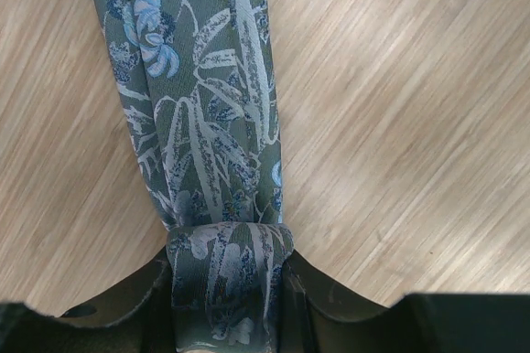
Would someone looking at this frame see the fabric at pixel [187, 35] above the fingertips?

yes

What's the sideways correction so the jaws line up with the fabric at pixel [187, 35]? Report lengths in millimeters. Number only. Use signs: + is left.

14

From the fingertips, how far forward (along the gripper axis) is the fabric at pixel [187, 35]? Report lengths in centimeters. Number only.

4.1

